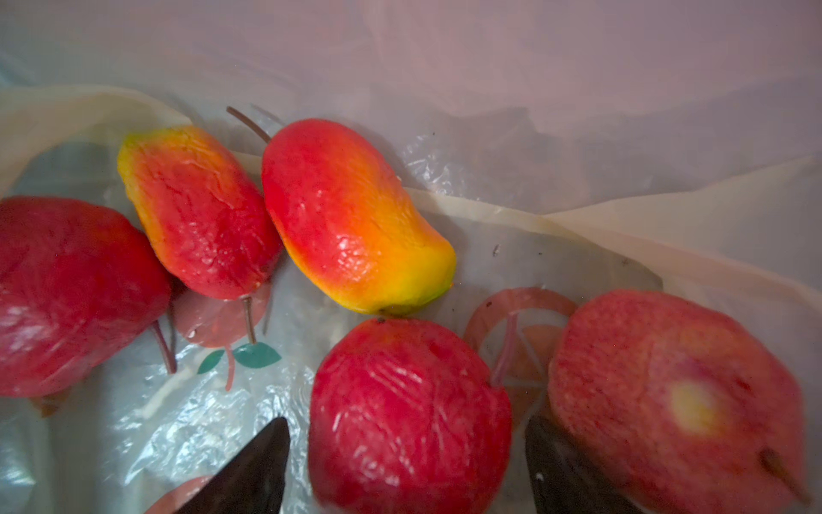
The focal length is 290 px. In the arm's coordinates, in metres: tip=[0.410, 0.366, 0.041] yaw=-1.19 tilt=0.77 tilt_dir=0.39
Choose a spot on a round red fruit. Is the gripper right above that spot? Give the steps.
Round red fruit: pixel (409, 392)
Where the gripper would land: (409, 428)
Error right in the image ≈ 0.000 m
Error up in the image ≈ 0.012 m
Image right, in the arm's axes = (cos(yaw), sin(yaw)) = (cos(-1.19), sin(-1.19)) = (0.372, -0.928)
Image up, in the arm's axes = (-sin(yaw), cos(yaw)) = (0.928, 0.372)
Move = error right × image right + error up × image up = 0.000 × (0.372, -0.928) + 0.012 × (0.928, 0.372) = (0.011, 0.004) m
Target = tip + move = (0.410, 0.366) + (0.011, 0.004) = (0.421, 0.370) m
Length of the move = √(0.011² + 0.004²) = 0.012 m
Lined up (within 0.02 m)? 0.012 < 0.02, so yes
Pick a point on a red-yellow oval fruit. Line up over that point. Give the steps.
Red-yellow oval fruit: pixel (201, 213)
Where the gripper would land: (409, 428)
Error right in the image ≈ -0.073 m
Error up in the image ≈ 0.064 m
Image right, in the arm's axes = (cos(yaw), sin(yaw)) = (cos(-1.19), sin(-1.19)) = (0.372, -0.928)
Image up, in the arm's axes = (-sin(yaw), cos(yaw)) = (0.928, 0.372)
Move = error right × image right + error up × image up = -0.073 × (0.372, -0.928) + 0.064 × (0.928, 0.372) = (0.032, 0.092) m
Target = tip + move = (0.410, 0.366) + (0.032, 0.092) = (0.442, 0.458) m
Length of the move = √(0.032² + 0.092²) = 0.097 m
Lined up already (within 0.02 m)? 0.097 ≥ 0.02, so no
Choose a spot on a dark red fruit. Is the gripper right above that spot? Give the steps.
Dark red fruit: pixel (75, 293)
Where the gripper would land: (409, 428)
Error right in the image ≈ -0.105 m
Error up in the image ≈ 0.038 m
Image right, in the arm's axes = (cos(yaw), sin(yaw)) = (cos(-1.19), sin(-1.19)) = (0.372, -0.928)
Image up, in the arm's axes = (-sin(yaw), cos(yaw)) = (0.928, 0.372)
Move = error right × image right + error up × image up = -0.105 × (0.372, -0.928) + 0.038 × (0.928, 0.372) = (-0.004, 0.112) m
Target = tip + move = (0.410, 0.366) + (-0.004, 0.112) = (0.406, 0.478) m
Length of the move = √((-0.004)² + 0.112²) = 0.112 m
Lined up (within 0.02 m)? 0.112 ≥ 0.02, so no
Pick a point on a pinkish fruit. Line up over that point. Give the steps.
Pinkish fruit: pixel (671, 400)
Where the gripper would land: (409, 428)
Error right in the image ≈ 0.068 m
Error up in the image ≈ 0.011 m
Image right, in the arm's axes = (cos(yaw), sin(yaw)) = (cos(-1.19), sin(-1.19)) = (0.372, -0.928)
Image up, in the arm's axes = (-sin(yaw), cos(yaw)) = (0.928, 0.372)
Move = error right × image right + error up × image up = 0.068 × (0.372, -0.928) + 0.011 × (0.928, 0.372) = (0.036, -0.059) m
Target = tip + move = (0.410, 0.366) + (0.036, -0.059) = (0.446, 0.307) m
Length of the move = √(0.036² + (-0.059)²) = 0.069 m
Lined up already (within 0.02 m)? 0.069 ≥ 0.02, so no
